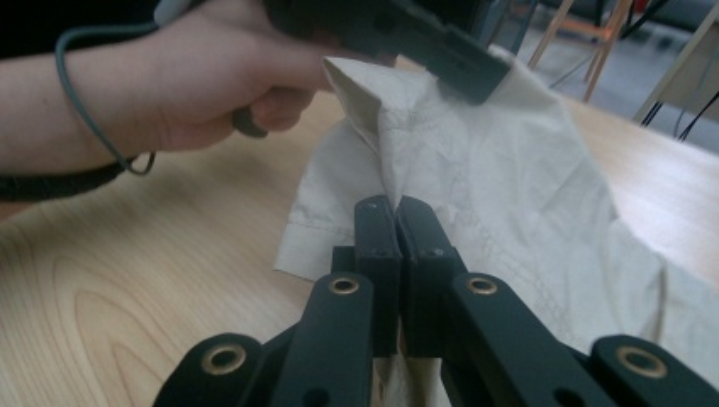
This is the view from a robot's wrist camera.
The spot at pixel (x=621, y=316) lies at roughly 194 mm from the camera.
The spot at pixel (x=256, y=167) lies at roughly 267 mm from the camera.
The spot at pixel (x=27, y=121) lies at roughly 154 mm from the camera.
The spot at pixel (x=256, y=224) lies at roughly 226 mm from the camera.
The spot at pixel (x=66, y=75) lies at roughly 156 mm from the camera.
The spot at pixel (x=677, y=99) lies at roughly 1226 mm from the camera.
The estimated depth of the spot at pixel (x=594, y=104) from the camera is 1981 mm.
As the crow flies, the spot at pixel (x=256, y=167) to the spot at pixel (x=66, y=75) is 125 mm.
